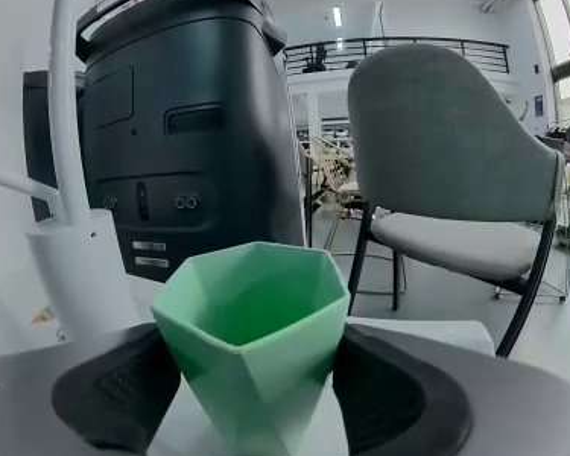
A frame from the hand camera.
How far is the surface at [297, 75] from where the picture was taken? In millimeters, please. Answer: 4733
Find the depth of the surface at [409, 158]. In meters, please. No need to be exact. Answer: 0.34
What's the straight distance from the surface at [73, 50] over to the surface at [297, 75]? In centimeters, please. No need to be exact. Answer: 583
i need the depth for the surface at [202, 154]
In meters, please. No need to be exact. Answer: 0.39
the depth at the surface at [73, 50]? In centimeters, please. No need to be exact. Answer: 7
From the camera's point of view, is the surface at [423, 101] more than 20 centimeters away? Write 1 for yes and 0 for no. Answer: 1
